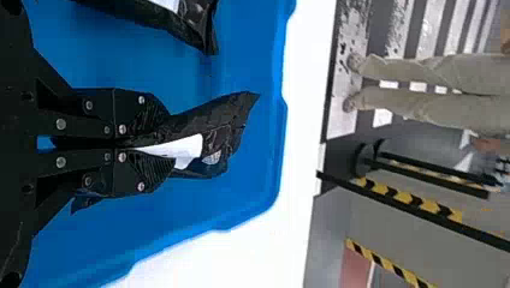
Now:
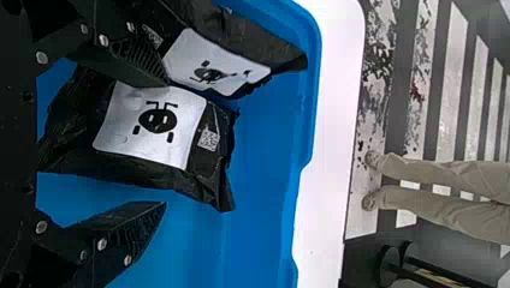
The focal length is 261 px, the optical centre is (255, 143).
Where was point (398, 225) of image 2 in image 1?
[375, 124]
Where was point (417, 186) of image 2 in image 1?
[396, 85]
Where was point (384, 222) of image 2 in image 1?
[362, 122]
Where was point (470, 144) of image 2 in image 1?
[451, 43]
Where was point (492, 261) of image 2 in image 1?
[452, 152]
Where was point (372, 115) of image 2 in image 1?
[355, 15]
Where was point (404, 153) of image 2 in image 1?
[385, 54]
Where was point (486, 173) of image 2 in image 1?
[459, 66]
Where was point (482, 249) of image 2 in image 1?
[446, 142]
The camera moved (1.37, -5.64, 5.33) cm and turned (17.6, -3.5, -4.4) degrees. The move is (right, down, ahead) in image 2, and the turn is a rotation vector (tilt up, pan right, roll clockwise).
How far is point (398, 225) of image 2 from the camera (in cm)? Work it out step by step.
Match in image 1: (375, 124)
Lens distortion: small
With the camera's turn undone = (375, 124) rotated by (-17.6, 3.5, 4.4) degrees = (397, 217)
Parallax in y = 217 - 225 = -8 px, too small to triangulate
Depth by eye ≈ 217.7 cm
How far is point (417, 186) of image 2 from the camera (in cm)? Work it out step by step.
Match in image 1: (396, 85)
Lens distortion: small
With the camera's turn undone = (396, 85) rotated by (-17.6, 3.5, 4.4) degrees = (416, 177)
Parallax in y = 177 - 186 = -9 px, too small to triangulate
Depth by eye ≈ 236.2 cm
